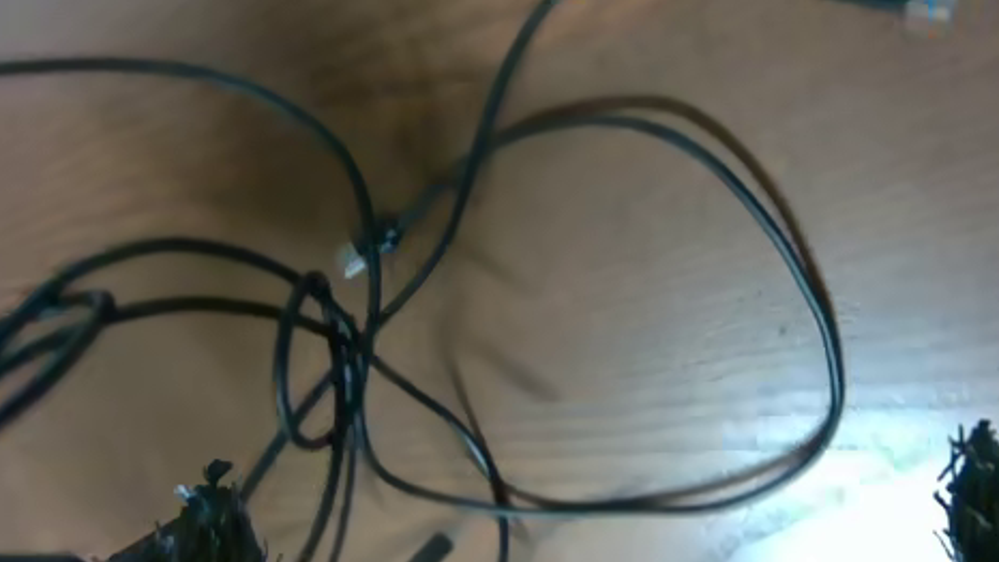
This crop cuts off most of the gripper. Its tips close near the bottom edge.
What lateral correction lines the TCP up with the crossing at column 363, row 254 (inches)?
left by 4.1 inches
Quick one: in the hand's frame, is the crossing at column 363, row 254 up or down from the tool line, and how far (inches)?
down by 2.1 inches
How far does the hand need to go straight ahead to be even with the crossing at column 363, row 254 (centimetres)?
23.7 centimetres
